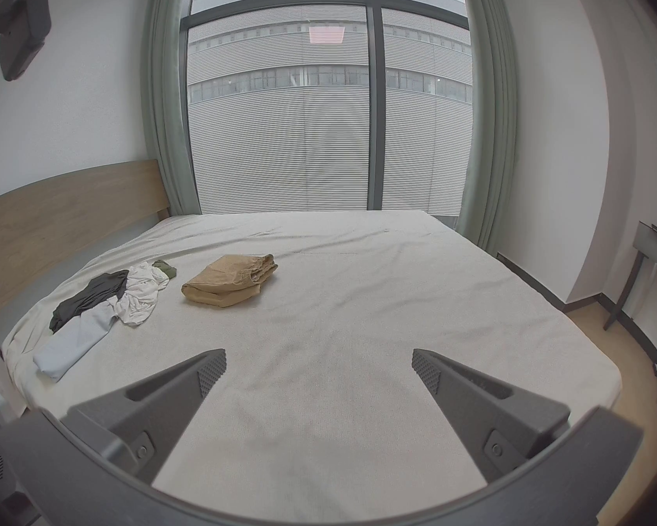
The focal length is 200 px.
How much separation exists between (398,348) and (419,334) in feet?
0.21

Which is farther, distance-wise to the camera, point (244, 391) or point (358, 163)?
point (358, 163)

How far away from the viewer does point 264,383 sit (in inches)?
12.68

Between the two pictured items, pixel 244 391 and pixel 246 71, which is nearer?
pixel 244 391

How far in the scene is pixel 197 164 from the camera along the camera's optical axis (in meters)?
1.26

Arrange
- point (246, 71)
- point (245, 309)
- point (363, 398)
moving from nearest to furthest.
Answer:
point (363, 398) → point (245, 309) → point (246, 71)

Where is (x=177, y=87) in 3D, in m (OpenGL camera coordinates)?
(-1.022, 1.193, -0.867)

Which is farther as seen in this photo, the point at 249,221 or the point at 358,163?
the point at 358,163

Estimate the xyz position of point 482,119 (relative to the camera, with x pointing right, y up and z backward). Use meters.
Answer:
(1.071, 0.955, -0.986)

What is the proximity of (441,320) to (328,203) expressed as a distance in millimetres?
1203

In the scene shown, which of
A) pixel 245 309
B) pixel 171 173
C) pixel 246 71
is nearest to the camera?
pixel 245 309

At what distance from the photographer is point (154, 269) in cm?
56.8

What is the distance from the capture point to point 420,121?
1.12 m

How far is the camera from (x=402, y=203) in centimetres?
140.1

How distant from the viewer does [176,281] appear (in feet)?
1.94

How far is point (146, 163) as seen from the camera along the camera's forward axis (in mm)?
1000

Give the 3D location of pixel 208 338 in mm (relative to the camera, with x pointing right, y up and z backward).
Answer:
(-269, -175, -401)

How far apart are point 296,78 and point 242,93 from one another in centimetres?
39.3

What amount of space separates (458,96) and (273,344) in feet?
5.92

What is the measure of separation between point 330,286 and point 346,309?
108 mm

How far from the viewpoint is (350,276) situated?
0.63 m

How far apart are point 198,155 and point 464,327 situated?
1.81 m

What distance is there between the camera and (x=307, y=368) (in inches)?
13.86
